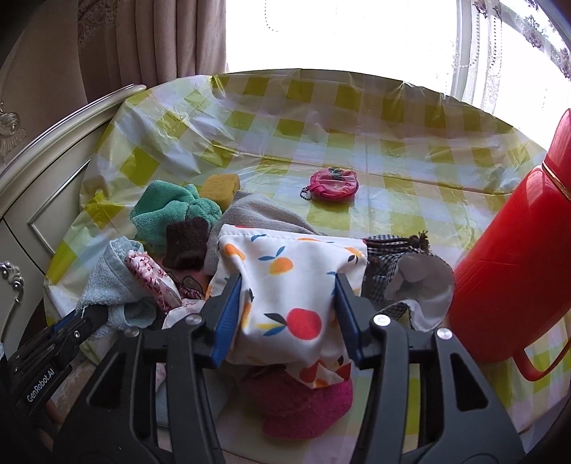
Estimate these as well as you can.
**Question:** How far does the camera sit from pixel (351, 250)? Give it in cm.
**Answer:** Approx. 13.2 centimetres.

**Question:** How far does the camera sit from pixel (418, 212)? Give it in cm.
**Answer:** Approx. 28.6 centimetres.

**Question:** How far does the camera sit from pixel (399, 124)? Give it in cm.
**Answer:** Approx. 41.7 centimetres.

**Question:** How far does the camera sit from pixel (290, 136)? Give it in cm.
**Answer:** Approx. 43.3 centimetres.

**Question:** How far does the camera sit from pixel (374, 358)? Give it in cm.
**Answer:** Approx. 6.2 centimetres.

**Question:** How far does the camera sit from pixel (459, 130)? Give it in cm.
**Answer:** Approx. 36.2 centimetres.

